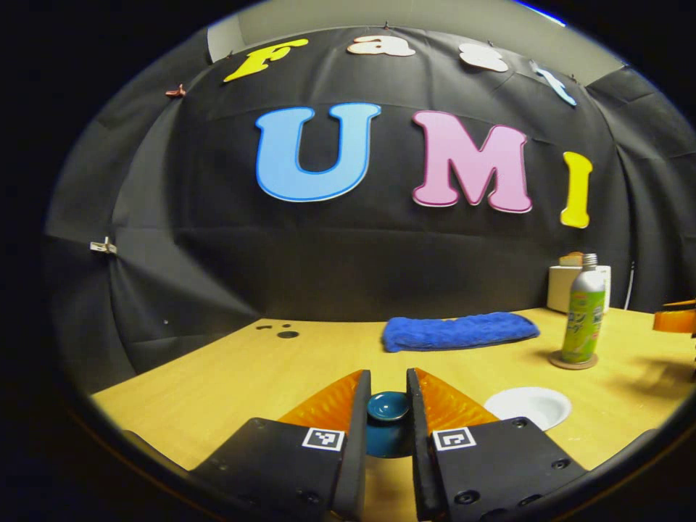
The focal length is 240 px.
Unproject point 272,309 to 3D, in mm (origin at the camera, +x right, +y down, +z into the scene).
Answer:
(-236, 162, 682)

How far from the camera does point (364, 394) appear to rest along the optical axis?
0.109 meters

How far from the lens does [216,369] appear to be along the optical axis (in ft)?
1.028

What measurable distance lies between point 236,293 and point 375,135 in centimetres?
63.5

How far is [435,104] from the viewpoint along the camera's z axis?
1.656ft

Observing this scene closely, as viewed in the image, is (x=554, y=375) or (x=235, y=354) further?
(x=235, y=354)

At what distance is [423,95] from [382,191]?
382 mm

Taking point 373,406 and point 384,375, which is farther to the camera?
point 384,375

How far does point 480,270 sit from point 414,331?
0.985 ft

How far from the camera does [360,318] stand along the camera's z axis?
67.0 cm

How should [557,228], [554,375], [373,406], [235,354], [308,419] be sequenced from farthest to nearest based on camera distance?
1. [557,228]
2. [235,354]
3. [554,375]
4. [373,406]
5. [308,419]

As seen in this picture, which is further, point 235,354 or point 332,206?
point 332,206

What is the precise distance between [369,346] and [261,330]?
30.8cm

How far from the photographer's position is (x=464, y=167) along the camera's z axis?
0.532 meters

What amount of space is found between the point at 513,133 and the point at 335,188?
58.2 centimetres

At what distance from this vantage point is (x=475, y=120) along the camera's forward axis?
1.637 feet

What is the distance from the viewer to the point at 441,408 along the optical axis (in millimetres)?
83

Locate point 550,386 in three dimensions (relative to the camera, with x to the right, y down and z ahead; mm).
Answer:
(257, 194, 178)

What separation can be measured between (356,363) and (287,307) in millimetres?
350

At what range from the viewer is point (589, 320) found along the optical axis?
0.620 ft

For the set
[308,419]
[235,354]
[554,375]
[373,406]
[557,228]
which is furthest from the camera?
[557,228]

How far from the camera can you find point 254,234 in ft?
1.988

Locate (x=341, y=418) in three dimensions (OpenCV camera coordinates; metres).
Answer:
(-0.007, 0.079, 0.083)
